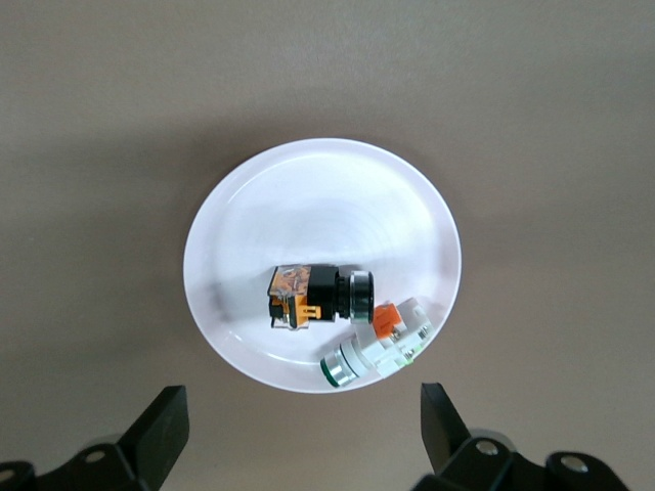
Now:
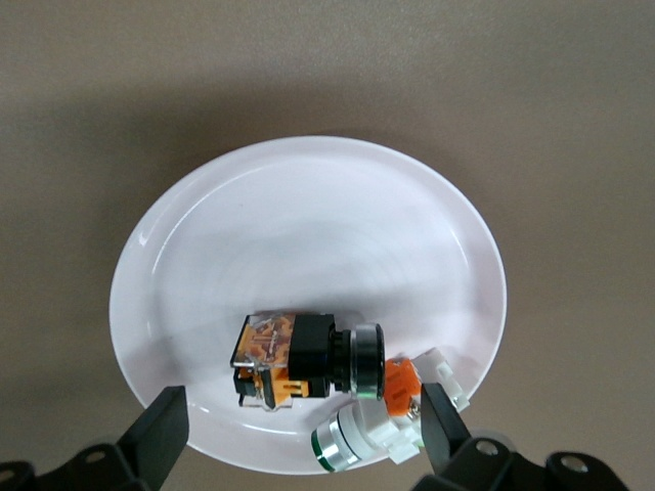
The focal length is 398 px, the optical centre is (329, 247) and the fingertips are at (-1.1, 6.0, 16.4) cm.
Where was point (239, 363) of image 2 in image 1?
[273, 292]
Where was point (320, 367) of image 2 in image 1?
[329, 295]
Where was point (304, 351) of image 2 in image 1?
[318, 286]
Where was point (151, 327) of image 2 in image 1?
[207, 275]
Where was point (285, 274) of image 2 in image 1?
[304, 237]
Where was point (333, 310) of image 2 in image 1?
[337, 264]
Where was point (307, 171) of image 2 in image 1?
[321, 163]
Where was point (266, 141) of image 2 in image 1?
[292, 142]
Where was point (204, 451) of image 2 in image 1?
[240, 369]
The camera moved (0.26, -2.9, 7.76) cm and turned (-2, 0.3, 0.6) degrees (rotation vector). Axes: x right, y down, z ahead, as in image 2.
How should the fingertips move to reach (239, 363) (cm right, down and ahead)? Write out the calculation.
Same point in image 1: (273, 292)
Lens distortion: small
Without the rotation = (273, 292) rotated by (2, -0.3, -0.6) degrees = (271, 279)
Parallax in y = 279 - 363 = -84 px
Pixels from centre = 279 - 247 = 32 px
Depth = (focal length · move down - pixels from centre · move ahead) / parallax = (398 · (-2.9) - 32 · 7.76) / (-84) = (-1154.2 - 248.32) / (-84) = -1402.52 / (-84) = 16.7 cm
Right of the camera = (x - centre x) · depth / focal length = (239 - 329) · 16.7 / 398 = -3.8 cm
Down from the camera = (y - centre y) · depth / focal length = (363 - 247) · 16.7 / 398 = 4.9 cm
Offset = (right, down, depth) - fingertips = (-3.8, 4.9, 16.7) - (-1.1, 6.0, 16.4) = (-2.7, -1.1, 0.3) cm
Between the fingers? maybe
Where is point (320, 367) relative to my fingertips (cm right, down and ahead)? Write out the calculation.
Same point in image 1: (329, 295)
Lens distortion: small
Without the rotation = (329, 295) rotated by (2, -0.3, -0.6) degrees = (327, 281)
Parallax in y = 281 - 367 = -86 px
Pixels from centre = 281 - 247 = 34 px
Depth = (focal length · move down - pixels from centre · move ahead) / parallax = (398 · (-2.9) - 34 · 7.76) / (-86) = (-1154.2 - 263.84) / (-86) = -1418.04 / (-86) = 16.5 cm
Right of the camera = (x - centre x) · depth / focal length = (320 - 329) · 16.5 / 398 = -0.4 cm
Down from the camera = (y - centre y) · depth / focal length = (367 - 247) · 16.5 / 398 = 5.0 cm
Offset = (right, down, depth) - fingertips = (-0.4, 5.0, 16.5) - (-1.1, 6.0, 16.4) = (0.7, -1.0, 0.1) cm
Between the fingers? yes
